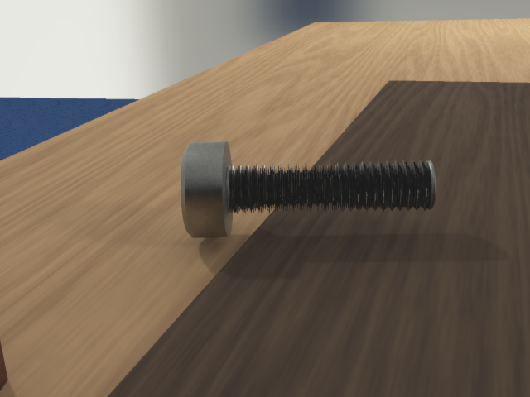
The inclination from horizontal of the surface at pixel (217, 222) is 67 degrees.
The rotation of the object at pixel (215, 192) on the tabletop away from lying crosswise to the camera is 3 degrees.
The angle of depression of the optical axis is 19 degrees.
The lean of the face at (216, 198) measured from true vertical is 9 degrees.
